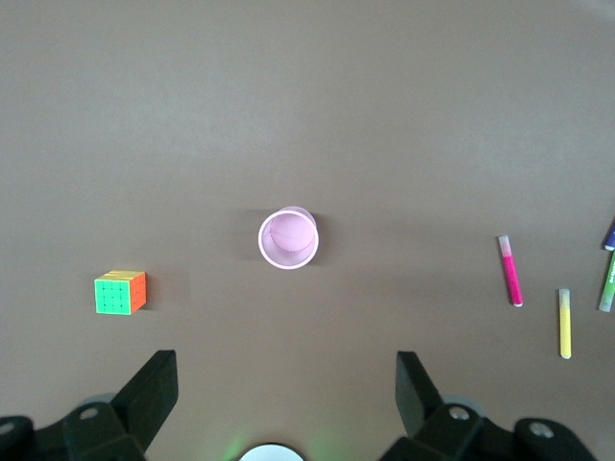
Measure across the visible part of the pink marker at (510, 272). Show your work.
True span ≈ 13.3 cm
Edge pixels: (501, 235), (518, 306)
Span in pixels = √((518 - 501)² + (306 - 235)²) = 73 px
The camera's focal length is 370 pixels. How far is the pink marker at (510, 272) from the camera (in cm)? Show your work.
Depth = focal length × true span / span in pixels = 370 × 13.3 / 73 = 67.4 cm
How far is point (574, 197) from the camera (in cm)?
63.3
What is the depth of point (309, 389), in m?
0.71
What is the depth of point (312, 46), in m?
0.60
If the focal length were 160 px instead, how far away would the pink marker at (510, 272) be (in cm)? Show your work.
Depth = focal length × true span / span in pixels = 160 × 13.3 / 73 = 29.2 cm
